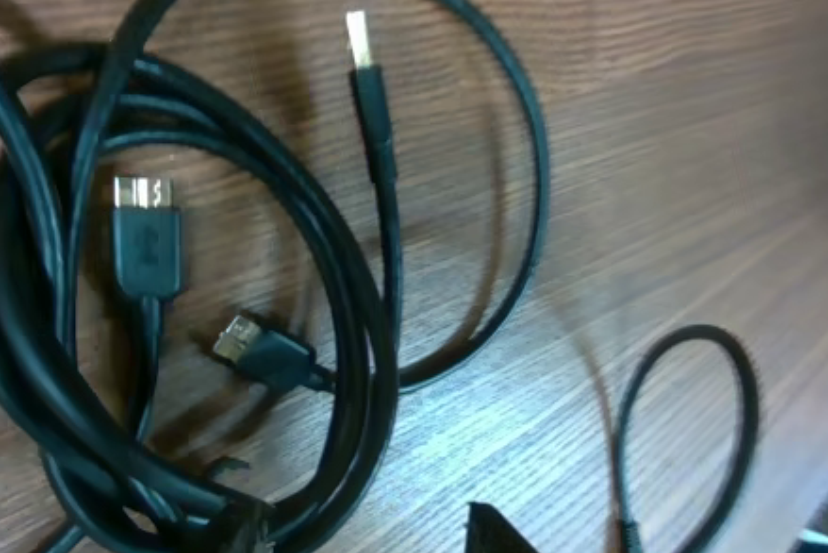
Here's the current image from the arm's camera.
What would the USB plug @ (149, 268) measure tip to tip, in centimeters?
2.7 cm
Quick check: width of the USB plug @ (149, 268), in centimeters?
1.4 cm
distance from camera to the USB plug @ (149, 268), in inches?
5.4 in
